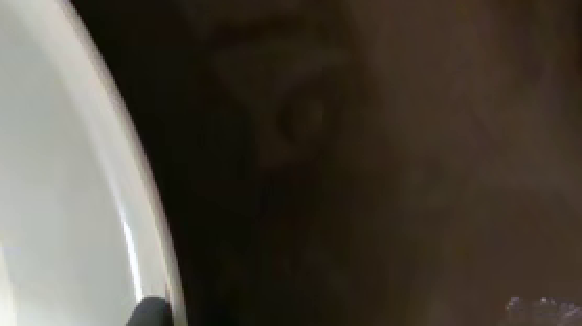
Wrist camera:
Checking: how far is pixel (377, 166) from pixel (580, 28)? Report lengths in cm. 3.1 cm
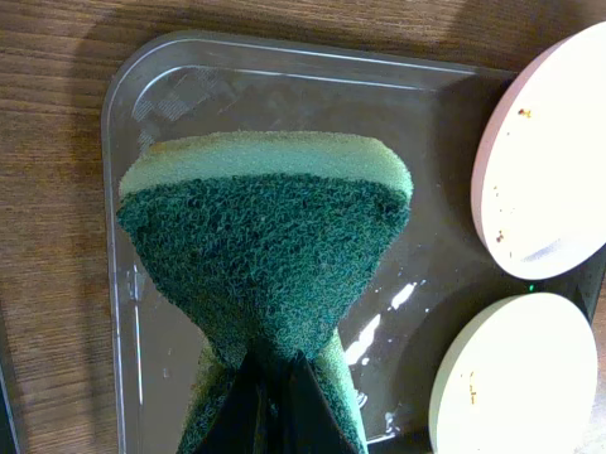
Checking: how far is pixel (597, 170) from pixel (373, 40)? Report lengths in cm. 23.5 cm
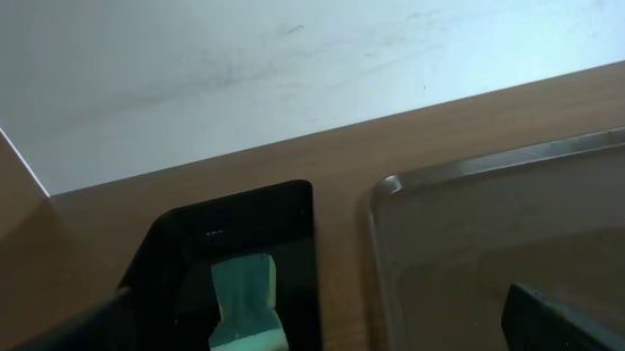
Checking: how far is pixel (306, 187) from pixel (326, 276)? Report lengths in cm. 10.8 cm
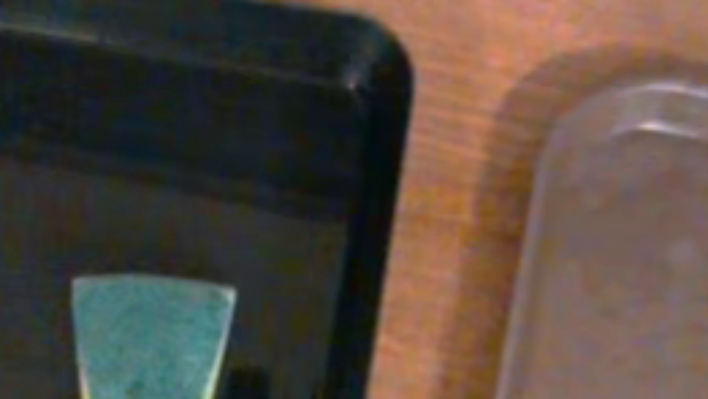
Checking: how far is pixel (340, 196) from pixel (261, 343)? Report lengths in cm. 6.2 cm
